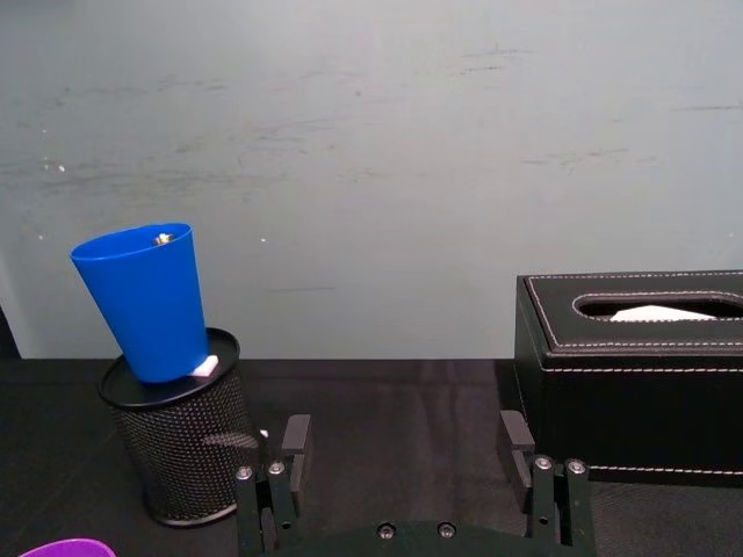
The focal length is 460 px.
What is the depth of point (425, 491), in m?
0.294
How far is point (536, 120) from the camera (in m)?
0.634
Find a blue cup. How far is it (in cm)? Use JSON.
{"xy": [141, 281], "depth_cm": 23.1}
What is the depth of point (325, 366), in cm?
44.8
